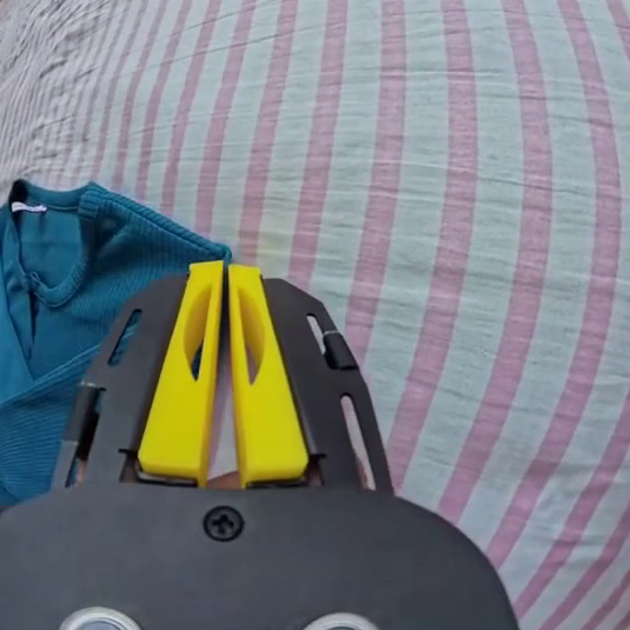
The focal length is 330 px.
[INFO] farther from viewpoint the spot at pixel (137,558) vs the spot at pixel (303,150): the spot at pixel (303,150)
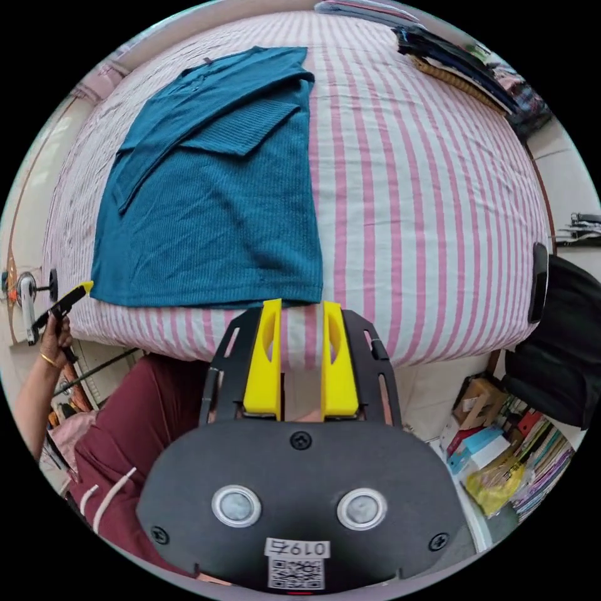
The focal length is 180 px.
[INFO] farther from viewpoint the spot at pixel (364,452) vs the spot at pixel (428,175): the spot at pixel (428,175)
